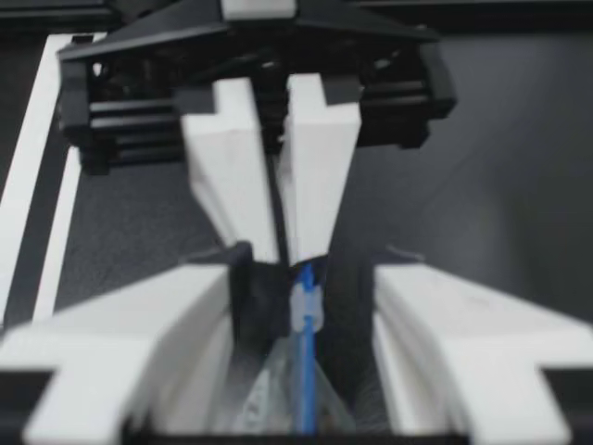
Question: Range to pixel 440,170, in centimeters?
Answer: Roughly 39.8 cm from the viewpoint.

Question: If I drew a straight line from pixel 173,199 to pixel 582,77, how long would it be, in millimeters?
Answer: Just about 319 mm.

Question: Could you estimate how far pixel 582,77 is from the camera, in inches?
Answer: It's about 17.6 in away.

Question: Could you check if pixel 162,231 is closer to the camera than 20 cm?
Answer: no

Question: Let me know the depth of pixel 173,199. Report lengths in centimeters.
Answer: I'd estimate 38.1 cm.

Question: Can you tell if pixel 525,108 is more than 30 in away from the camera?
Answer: no

